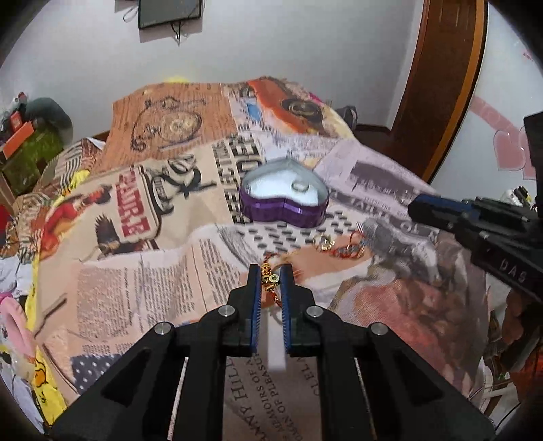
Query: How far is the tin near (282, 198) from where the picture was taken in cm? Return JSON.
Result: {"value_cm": 21.5}
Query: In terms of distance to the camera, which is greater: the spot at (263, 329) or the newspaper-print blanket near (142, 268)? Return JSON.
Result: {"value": "newspaper-print blanket near (142, 268)"}
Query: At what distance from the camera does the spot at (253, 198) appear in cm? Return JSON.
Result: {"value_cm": 21.5}
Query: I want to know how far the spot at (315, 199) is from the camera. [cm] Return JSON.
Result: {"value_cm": 23.3}
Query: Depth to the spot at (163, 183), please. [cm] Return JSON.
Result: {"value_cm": 28.8}
